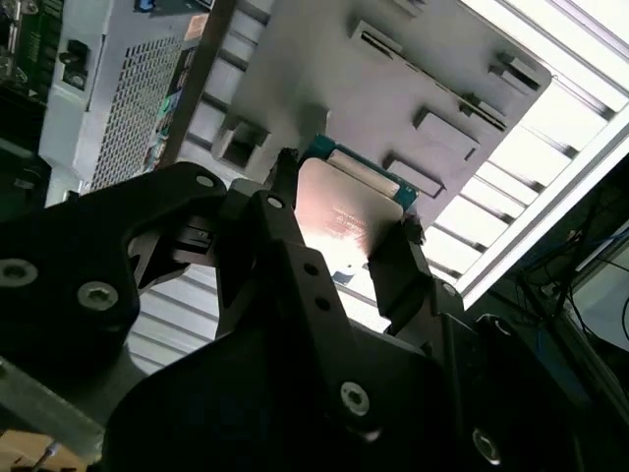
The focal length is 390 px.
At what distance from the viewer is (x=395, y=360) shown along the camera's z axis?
83mm

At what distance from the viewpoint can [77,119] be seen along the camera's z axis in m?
0.176

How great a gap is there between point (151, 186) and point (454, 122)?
0.296 metres

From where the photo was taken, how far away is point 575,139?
34.0 centimetres

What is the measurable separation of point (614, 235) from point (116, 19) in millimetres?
1274

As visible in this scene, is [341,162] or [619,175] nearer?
[341,162]

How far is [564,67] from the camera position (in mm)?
310

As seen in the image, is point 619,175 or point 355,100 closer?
point 355,100

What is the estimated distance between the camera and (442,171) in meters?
0.354

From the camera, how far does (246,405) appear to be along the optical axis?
6.2 cm

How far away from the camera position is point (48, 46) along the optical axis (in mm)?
300

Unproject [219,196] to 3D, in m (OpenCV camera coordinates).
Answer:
(-0.025, -0.010, 0.105)

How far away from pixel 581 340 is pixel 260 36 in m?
1.209

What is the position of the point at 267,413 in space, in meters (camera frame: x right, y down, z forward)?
(-0.007, 0.029, 0.063)

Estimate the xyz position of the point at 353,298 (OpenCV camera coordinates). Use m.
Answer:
(0.046, 0.073, 0.445)

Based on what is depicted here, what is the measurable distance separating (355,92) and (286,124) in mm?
64

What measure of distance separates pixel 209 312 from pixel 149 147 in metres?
0.229

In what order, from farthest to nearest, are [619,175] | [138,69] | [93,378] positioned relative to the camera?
[619,175]
[138,69]
[93,378]

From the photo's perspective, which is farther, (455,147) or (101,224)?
(455,147)

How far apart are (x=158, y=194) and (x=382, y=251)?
0.088 meters

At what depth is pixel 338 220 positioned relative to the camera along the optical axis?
0.484 feet

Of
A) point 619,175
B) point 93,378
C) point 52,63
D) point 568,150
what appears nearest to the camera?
point 93,378

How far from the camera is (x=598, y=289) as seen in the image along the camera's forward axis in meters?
1.273
